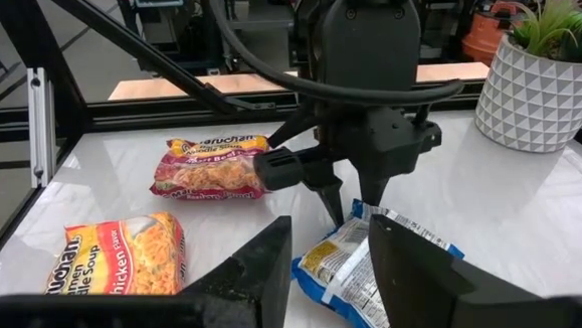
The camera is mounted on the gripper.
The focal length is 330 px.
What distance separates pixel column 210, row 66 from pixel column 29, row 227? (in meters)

about 2.375 m

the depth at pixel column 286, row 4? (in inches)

about 113.9 in

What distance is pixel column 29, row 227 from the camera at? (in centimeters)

about 34.7 cm

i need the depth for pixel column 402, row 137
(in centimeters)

about 23.9 cm

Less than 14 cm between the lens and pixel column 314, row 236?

no

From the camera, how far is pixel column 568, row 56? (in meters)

about 0.363 m

